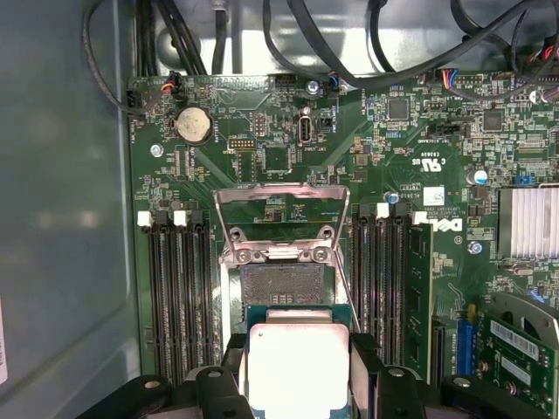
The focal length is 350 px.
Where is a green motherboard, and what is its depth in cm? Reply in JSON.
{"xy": [263, 148], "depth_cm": 21.3}
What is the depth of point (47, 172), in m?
0.139
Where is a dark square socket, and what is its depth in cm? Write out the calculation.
Pixel: (281, 284)
Opposite edges: (241, 283), (322, 283)
Size in pixels = 322 - 241 = 81 px
Real size ≈ 5.0 cm
Depth = focal length × real size / size in pixels = 350 × 5.0 / 81 = 21.6 cm
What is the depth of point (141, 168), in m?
0.213
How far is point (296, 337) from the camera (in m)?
0.148
